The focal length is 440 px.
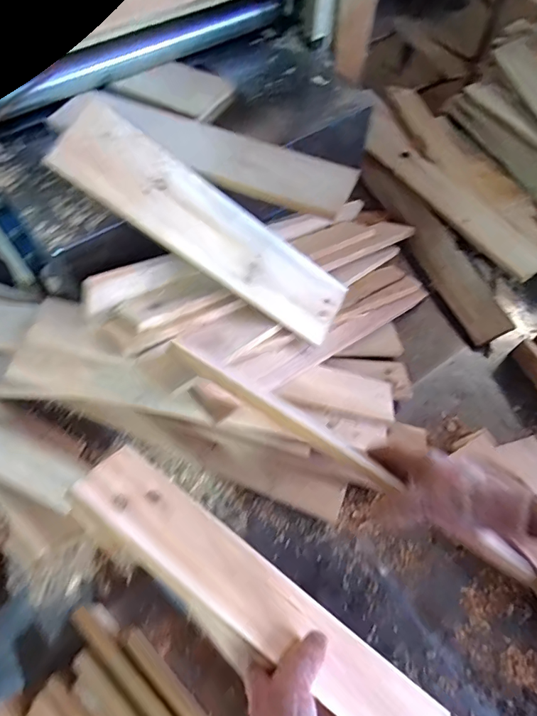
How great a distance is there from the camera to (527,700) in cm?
53.0

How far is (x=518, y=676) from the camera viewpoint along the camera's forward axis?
0.542 m

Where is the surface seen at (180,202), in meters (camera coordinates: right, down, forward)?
(-0.110, -0.196, 0.559)

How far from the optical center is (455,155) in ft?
3.045

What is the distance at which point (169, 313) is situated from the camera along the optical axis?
22.71 inches

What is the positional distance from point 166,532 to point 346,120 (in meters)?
0.603

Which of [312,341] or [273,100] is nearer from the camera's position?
[312,341]

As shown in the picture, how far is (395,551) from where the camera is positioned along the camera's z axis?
0.605 metres

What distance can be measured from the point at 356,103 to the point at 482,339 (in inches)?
17.09

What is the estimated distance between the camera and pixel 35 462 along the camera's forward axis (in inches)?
22.67

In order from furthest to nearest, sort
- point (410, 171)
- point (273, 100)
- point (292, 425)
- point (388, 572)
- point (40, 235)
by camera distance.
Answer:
point (410, 171) → point (273, 100) → point (388, 572) → point (40, 235) → point (292, 425)

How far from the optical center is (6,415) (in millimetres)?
611

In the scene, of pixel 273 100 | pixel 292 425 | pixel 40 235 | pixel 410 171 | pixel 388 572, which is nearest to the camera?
pixel 292 425

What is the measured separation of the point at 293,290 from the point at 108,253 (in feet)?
0.818

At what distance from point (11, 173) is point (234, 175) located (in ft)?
0.952

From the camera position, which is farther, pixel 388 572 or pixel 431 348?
pixel 431 348

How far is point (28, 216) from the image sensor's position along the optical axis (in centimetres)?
54.3

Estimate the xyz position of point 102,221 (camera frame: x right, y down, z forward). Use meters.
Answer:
(-0.203, -0.166, 0.544)

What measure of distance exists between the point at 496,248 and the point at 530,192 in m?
0.202

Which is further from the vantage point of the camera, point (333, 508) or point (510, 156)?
point (510, 156)

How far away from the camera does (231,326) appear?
592 millimetres

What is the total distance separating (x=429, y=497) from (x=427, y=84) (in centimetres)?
211.4

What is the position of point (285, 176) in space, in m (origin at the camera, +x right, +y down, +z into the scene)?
(0.022, -0.235, 0.575)
